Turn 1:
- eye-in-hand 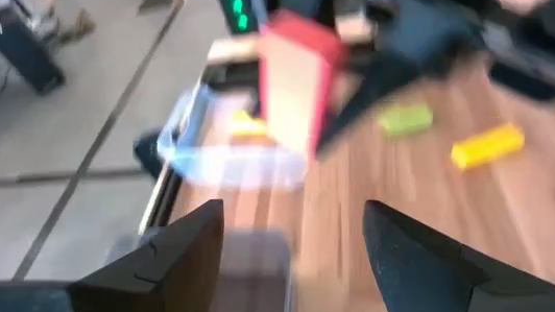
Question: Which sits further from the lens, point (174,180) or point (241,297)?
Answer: point (174,180)

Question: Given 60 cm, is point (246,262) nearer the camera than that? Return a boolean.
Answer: true

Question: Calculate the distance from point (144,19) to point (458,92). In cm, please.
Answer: 356.1 cm

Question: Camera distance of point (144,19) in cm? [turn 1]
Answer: 338.7 cm

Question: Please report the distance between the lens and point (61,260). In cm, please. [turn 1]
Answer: 164.3 cm

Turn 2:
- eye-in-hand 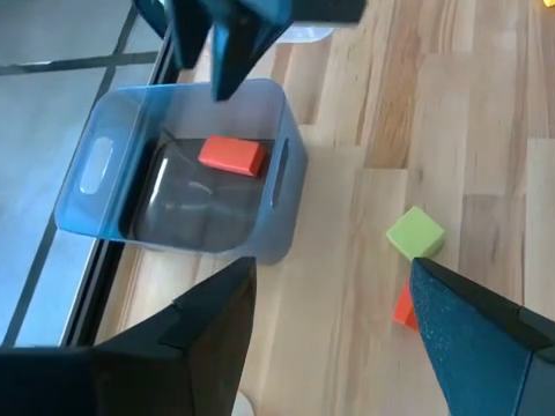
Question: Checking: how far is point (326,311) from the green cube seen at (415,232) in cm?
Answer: 9.4 cm

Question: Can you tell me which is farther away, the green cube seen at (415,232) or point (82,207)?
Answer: point (82,207)

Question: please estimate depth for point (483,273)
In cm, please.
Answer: 25.8 cm

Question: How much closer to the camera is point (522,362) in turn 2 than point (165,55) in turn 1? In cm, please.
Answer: 272.5 cm

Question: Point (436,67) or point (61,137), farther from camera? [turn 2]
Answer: point (61,137)

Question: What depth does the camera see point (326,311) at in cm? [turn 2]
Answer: 29.5 cm

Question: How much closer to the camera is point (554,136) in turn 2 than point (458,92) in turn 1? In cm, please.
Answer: 22.0 cm

